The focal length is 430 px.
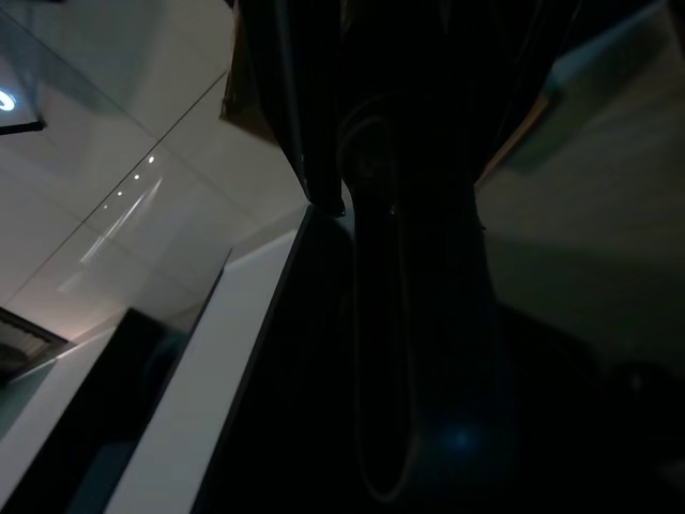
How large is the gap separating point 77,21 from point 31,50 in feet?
0.526

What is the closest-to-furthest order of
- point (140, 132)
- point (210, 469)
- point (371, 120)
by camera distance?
point (371, 120)
point (210, 469)
point (140, 132)

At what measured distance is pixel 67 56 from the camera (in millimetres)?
921

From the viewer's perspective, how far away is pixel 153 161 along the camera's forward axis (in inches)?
43.71

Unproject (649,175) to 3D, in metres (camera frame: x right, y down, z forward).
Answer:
(0.639, -0.186, 0.879)

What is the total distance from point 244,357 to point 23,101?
850 millimetres

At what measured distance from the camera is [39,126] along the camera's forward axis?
1.081 metres

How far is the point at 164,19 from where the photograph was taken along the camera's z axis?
32.46 inches

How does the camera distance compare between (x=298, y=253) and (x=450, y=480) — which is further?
(x=298, y=253)

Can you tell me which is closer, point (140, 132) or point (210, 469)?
point (210, 469)

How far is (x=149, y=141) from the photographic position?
106.1 centimetres

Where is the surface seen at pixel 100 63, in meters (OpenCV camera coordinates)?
(-0.530, -0.438, 0.920)

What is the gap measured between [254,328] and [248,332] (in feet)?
0.058

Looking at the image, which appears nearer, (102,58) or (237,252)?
(102,58)

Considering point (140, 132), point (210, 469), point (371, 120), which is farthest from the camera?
point (140, 132)

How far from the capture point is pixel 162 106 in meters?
0.970

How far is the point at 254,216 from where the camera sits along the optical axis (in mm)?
1196

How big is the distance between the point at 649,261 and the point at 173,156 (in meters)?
1.208

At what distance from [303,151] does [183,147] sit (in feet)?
3.564

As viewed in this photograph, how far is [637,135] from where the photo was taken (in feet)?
2.755

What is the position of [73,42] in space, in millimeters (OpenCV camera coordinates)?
(-573, -471, 895)

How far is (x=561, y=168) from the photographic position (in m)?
0.901

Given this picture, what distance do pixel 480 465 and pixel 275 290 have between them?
902 mm
